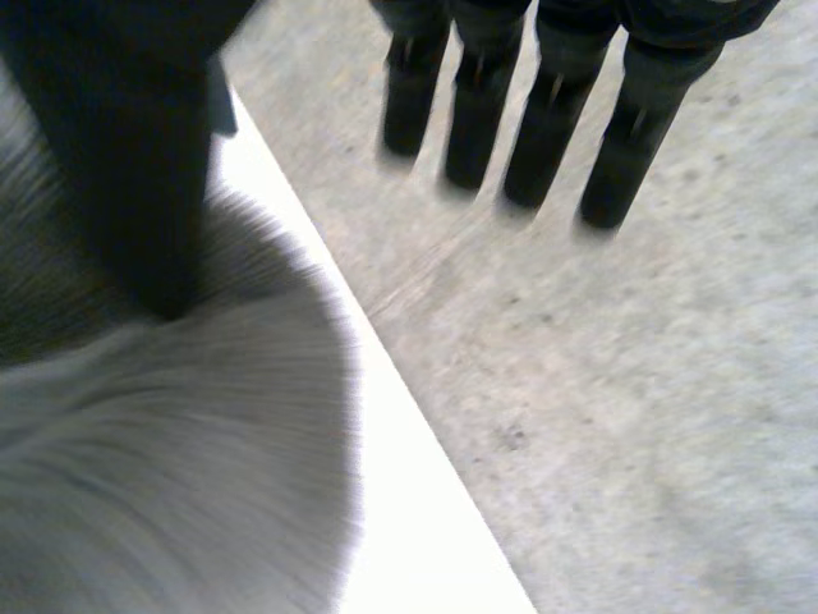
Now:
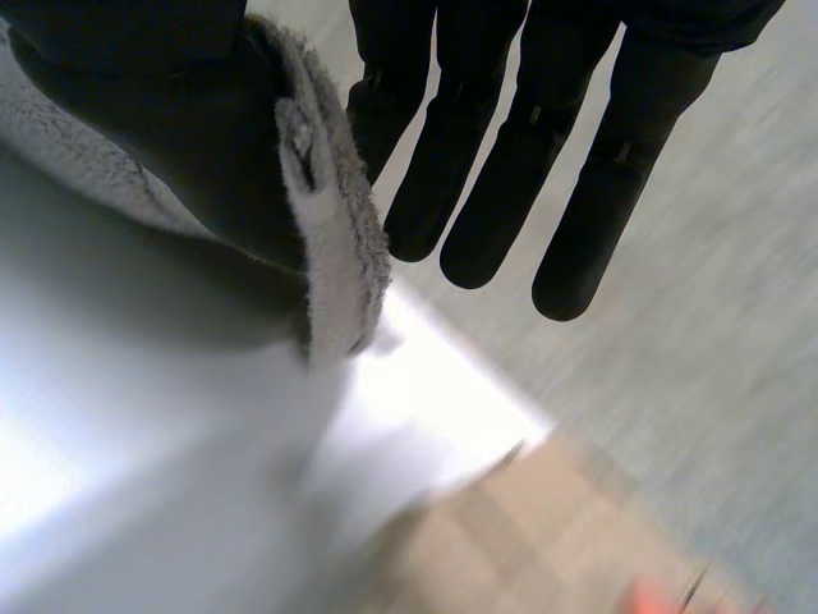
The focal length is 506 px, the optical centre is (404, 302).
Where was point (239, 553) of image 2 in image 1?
out of view
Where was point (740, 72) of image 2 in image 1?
out of view
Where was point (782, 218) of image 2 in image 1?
out of view
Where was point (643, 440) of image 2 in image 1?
out of view
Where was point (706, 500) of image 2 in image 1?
out of view
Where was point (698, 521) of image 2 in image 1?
out of view
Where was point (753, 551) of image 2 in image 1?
out of view
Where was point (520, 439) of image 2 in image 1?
out of view
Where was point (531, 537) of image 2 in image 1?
out of view
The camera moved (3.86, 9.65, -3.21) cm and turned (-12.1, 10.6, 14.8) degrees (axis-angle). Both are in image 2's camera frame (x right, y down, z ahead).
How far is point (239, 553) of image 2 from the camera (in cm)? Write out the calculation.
Same point in image 1: out of view, so can't triangulate
Estimated depth ≈ 18.3 cm
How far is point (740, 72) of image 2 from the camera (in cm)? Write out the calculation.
Same point in image 1: out of view, so can't triangulate
Estimated depth ≈ 45.1 cm
